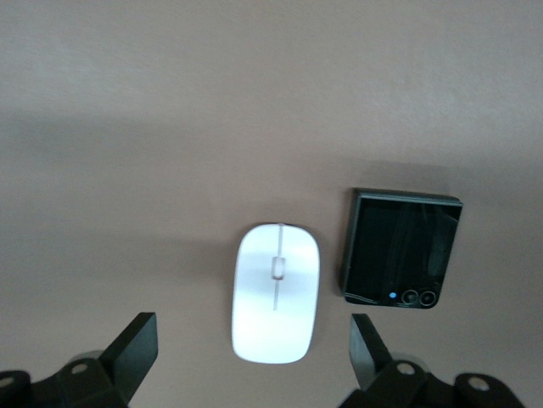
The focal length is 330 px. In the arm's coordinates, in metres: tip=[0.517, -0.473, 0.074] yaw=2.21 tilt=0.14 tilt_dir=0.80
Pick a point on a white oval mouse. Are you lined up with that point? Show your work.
White oval mouse: pixel (276, 280)
Spot straight below the gripper: (256, 281)
Error right in the picture ≈ 0.013 m
Error up in the picture ≈ 0.000 m
Picture right, in the arm's axes = (cos(yaw), sin(yaw)) = (cos(2.21), sin(2.21)) = (-0.597, 0.803)
Picture up, in the arm's axes = (-sin(yaw), cos(yaw)) = (-0.803, -0.597)
Move = error right × picture right + error up × picture up = 0.013 × (-0.597, 0.803) + 0.000 × (-0.803, -0.597) = (-0.008, 0.010) m
Goal = tip + move = (0.517, -0.473) + (-0.008, 0.010) = (0.509, -0.463) m
Distance to move = √((-0.008)² + 0.010²) = 0.013 m
Lined up (within 0.02 m)? 0.013 < 0.02, so yes
